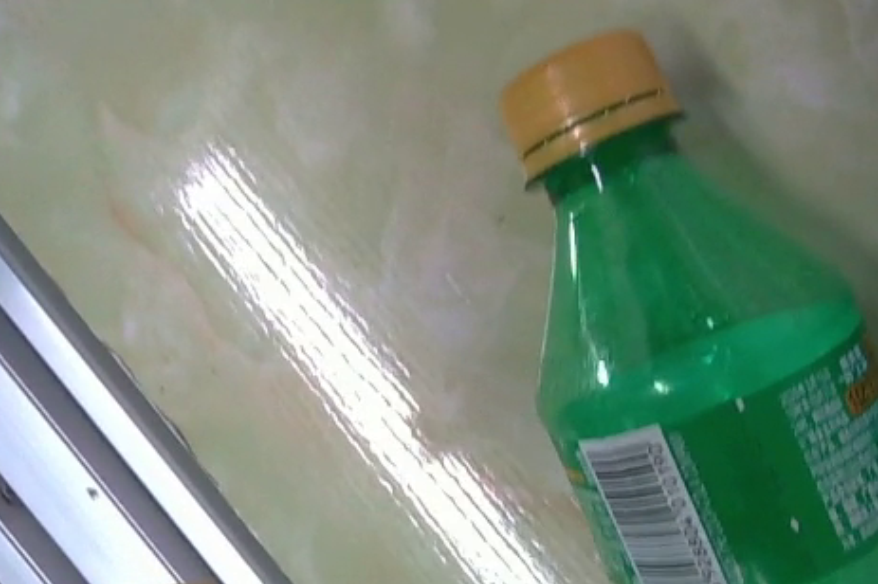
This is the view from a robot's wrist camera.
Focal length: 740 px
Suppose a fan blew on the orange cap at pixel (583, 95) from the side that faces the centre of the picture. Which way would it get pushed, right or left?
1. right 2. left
1. right
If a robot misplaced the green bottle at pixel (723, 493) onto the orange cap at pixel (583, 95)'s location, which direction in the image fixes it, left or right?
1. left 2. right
2. right
